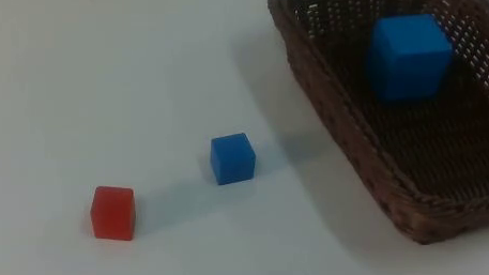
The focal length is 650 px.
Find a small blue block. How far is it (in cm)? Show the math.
Pixel: (232, 156)
Opposite edges: (228, 136), (237, 181)
Apparent size = sqrt((237 - 228)^2 + (181 - 136)^2) = 46 px
Real size ≈ 3.7 cm
Depth = focal length * real size / apparent size = 650 * 3.7 / 46 = 52.3 cm
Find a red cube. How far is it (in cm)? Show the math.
Pixel: (111, 212)
Opposite edges: (110, 239), (114, 188)
Apparent size = sqrt((114 - 110)^2 + (239 - 188)^2) = 51 px
Real size ≈ 3.9 cm
Depth = focal length * real size / apparent size = 650 * 3.9 / 51 = 49.7 cm
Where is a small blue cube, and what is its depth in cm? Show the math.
Pixel: (411, 51)
Opposite edges: (405, 16), (413, 100)
Apparent size = sqrt((413 - 405)^2 + (100 - 16)^2) = 84 px
Real size ≈ 7.1 cm
Depth = focal length * real size / apparent size = 650 * 7.1 / 84 = 54.9 cm
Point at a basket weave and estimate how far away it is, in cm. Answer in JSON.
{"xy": [440, 162], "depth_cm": 53.4}
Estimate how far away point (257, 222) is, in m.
0.510
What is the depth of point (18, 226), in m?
0.508
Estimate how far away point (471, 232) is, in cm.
49.9
